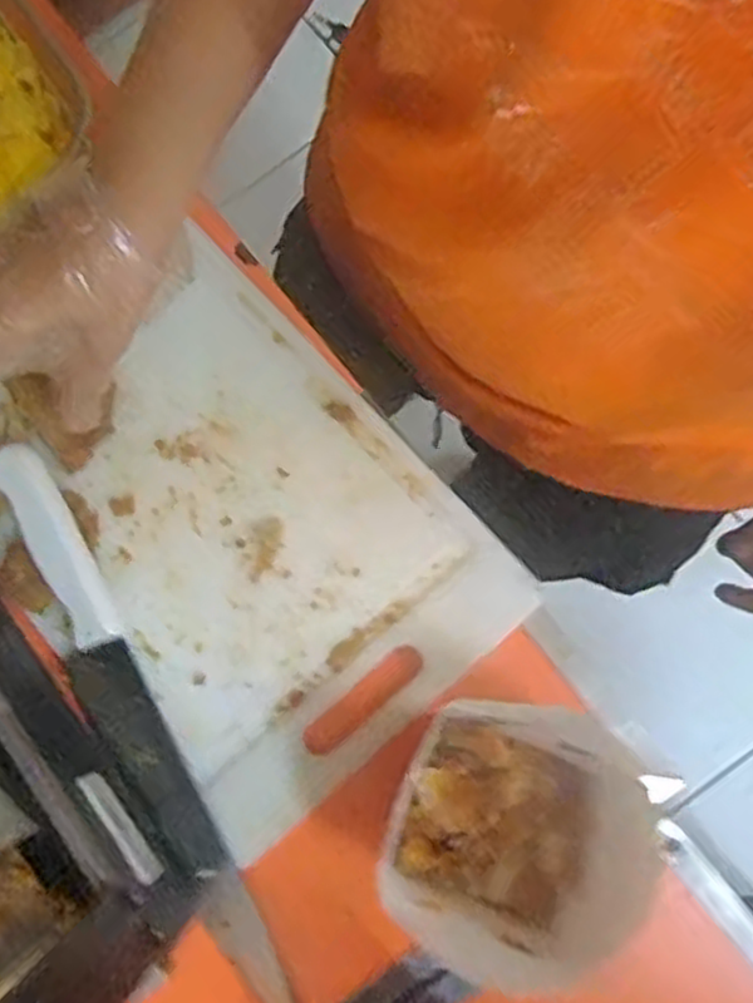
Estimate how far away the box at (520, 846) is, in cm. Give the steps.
Edge pixels: (520, 703), (520, 994)
Physical size ≈ 15.9 cm
Apparent size = 994 − 703 = 291 px
Focal length ≈ 880 px
Distance from the camera = focal length × physical size / apparent size = 880 × 15.9 / 291 = 48.1 cm
